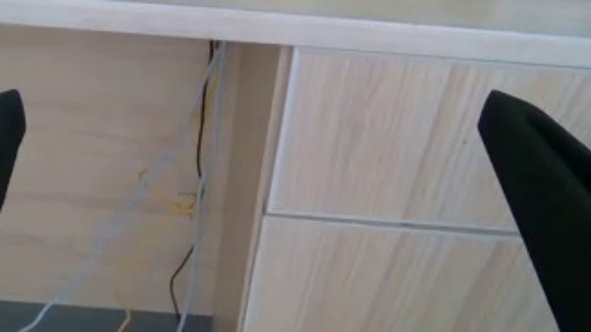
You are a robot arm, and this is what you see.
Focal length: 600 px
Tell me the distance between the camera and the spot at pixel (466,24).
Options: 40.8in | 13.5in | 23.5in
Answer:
13.5in
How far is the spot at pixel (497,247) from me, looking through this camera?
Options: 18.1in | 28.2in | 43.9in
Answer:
18.1in
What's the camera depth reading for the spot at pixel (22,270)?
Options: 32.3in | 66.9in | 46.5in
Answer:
46.5in
